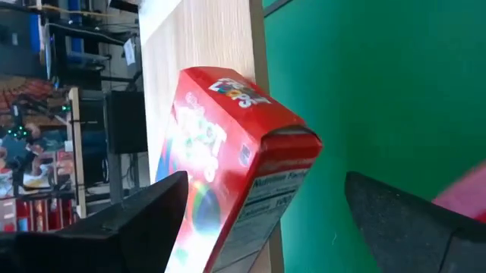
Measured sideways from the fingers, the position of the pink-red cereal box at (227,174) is 0.02 metres to the left.
